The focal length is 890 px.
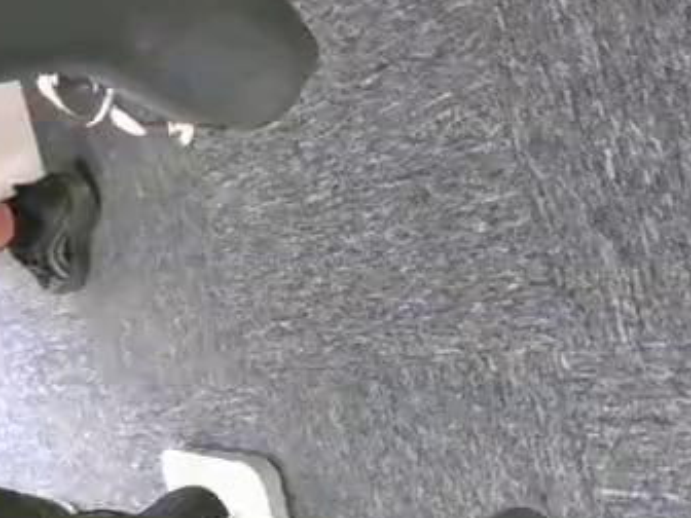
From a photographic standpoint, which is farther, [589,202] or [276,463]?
[276,463]

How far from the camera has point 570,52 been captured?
704 mm

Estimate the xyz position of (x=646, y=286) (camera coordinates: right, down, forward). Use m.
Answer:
(0.229, 0.022, 0.687)

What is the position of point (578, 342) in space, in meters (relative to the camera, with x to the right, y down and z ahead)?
(0.194, 0.070, 0.745)

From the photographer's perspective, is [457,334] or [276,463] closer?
[457,334]

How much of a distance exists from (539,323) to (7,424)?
1.502 m

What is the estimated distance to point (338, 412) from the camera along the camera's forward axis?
3.350 ft

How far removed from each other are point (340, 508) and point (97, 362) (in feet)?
2.066

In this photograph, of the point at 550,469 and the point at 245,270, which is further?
the point at 245,270

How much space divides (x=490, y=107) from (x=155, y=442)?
867 millimetres

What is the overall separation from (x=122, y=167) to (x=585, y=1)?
803 mm

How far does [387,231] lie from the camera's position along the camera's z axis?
90.1cm

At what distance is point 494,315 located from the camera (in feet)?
2.667

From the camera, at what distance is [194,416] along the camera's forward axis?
50.83 inches

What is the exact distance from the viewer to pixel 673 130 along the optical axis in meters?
0.650

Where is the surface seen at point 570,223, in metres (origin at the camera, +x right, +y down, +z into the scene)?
(0.182, -0.028, 0.731)

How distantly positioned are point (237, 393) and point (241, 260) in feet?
0.632

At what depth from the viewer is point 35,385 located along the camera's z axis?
1.730m

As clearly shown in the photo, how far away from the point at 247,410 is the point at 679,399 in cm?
63.6

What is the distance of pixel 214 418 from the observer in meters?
1.243

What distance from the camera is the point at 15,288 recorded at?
5.541ft
